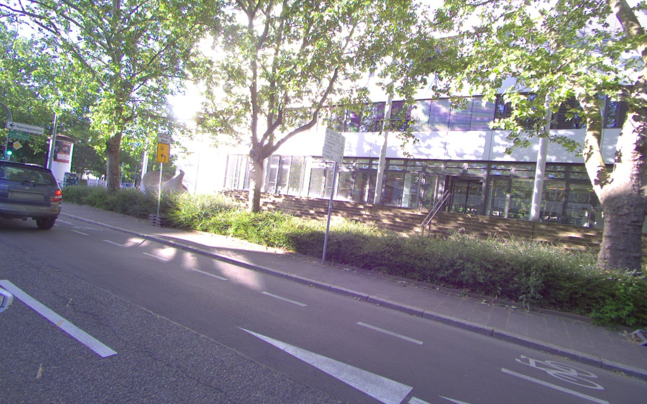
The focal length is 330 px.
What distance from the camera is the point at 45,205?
8.72 metres

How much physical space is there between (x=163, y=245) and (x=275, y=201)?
11.1m

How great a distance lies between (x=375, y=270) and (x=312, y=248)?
2.02 metres

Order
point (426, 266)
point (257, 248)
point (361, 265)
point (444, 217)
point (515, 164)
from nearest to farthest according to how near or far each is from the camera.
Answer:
point (426, 266) < point (361, 265) < point (257, 248) < point (444, 217) < point (515, 164)

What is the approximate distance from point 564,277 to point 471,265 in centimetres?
170

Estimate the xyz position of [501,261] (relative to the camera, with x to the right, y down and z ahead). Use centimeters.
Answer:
(399, 110, 752)

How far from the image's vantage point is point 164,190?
15.8 meters

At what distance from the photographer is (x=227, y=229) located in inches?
463

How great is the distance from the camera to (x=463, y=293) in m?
7.44

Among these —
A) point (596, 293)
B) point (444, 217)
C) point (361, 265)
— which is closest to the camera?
point (596, 293)

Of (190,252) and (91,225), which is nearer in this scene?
(190,252)

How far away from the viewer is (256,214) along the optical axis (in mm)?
11664

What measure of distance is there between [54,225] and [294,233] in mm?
6755

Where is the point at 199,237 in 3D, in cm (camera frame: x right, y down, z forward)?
(-431, 87, 1142)

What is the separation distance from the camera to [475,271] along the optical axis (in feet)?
23.9

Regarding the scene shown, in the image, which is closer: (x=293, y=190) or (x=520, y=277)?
(x=520, y=277)

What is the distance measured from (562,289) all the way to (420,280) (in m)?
2.85

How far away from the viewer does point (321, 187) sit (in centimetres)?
2516

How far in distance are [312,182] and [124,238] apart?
1710cm

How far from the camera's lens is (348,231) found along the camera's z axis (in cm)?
1028

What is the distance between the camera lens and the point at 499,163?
1900cm

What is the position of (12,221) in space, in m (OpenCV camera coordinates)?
(-8.29, 0.26, 8.83)

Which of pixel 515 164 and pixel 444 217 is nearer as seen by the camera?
pixel 444 217
